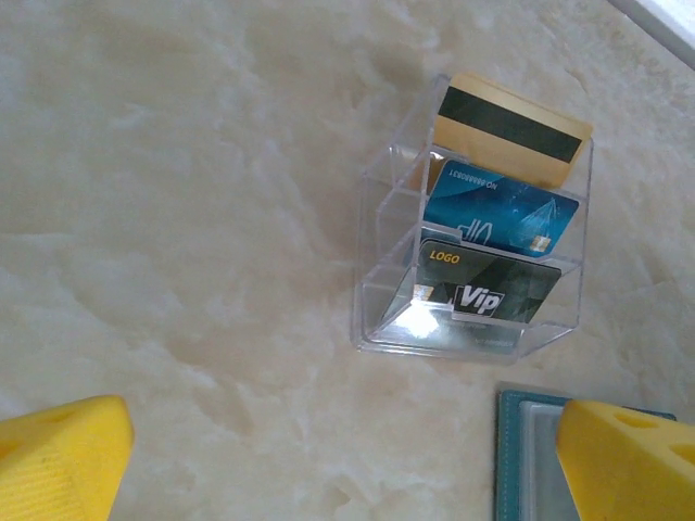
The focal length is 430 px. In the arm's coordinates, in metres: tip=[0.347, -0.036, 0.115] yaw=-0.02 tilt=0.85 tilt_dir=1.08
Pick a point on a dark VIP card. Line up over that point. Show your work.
Dark VIP card: at (483, 284)
Going straight down, the gripper lands at: (234, 402)
Error right in the image: about 0.105 m
Error up in the image: about 0.054 m
Image right, in the arm's axes = (cos(yaw), sin(yaw)) = (cos(-0.02), sin(-0.02)) = (1.000, -0.020)
Image up, in the arm's axes = (-sin(yaw), cos(yaw)) = (0.020, 1.000)
Move = error right * image right + error up * image up = 0.105 * (1.000, -0.020) + 0.054 * (0.020, 1.000) = (0.106, 0.052) m
Goal = tip + move = (0.347, -0.036) + (0.106, 0.052) = (0.453, 0.016) m
Distance to move = sqrt(0.106^2 + 0.052^2) = 0.118 m
Lined up before moving (within 0.02 m)? 0.118 >= 0.02, so no
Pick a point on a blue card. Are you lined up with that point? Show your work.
Blue card: at (501, 212)
Going straight down, the gripper lands at: (234, 402)
Error right in the image: about 0.109 m
Error up in the image: about 0.088 m
Image right, in the arm's axes = (cos(yaw), sin(yaw)) = (cos(-0.02), sin(-0.02)) = (1.000, -0.020)
Image up, in the arm's axes = (-sin(yaw), cos(yaw)) = (0.020, 1.000)
Move = error right * image right + error up * image up = 0.109 * (1.000, -0.020) + 0.088 * (0.020, 1.000) = (0.111, 0.086) m
Goal = tip + move = (0.347, -0.036) + (0.111, 0.086) = (0.458, 0.050) m
Distance to move = sqrt(0.111^2 + 0.086^2) = 0.140 m
Lined up (within 0.02 m)? 0.140 >= 0.02, so no
